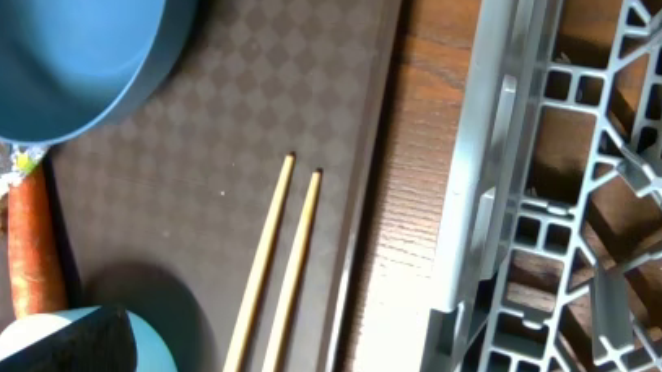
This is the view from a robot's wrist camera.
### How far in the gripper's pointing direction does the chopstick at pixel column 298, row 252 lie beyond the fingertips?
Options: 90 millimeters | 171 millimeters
171 millimeters

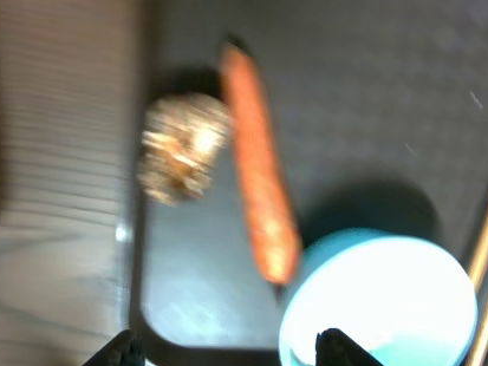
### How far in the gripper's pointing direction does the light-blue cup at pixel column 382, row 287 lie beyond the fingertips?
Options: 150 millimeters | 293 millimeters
150 millimeters

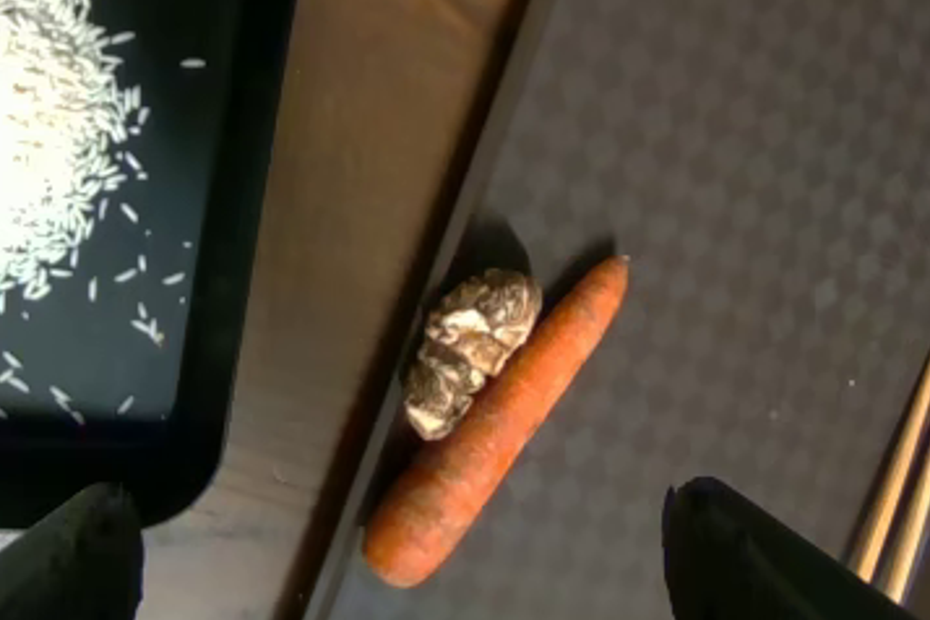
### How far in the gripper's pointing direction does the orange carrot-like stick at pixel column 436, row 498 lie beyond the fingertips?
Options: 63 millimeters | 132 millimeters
132 millimeters

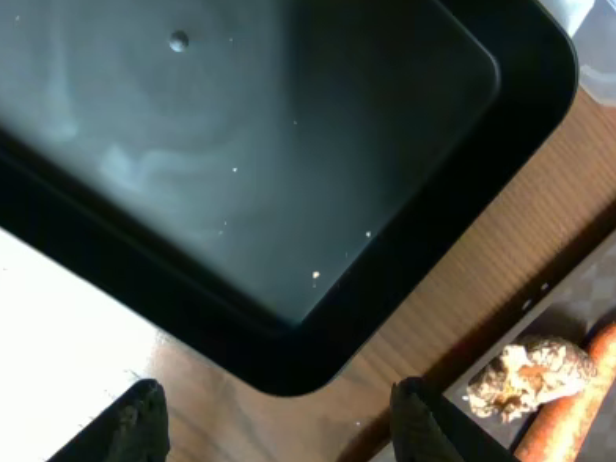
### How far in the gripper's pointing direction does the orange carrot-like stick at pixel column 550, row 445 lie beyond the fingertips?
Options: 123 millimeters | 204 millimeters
123 millimeters

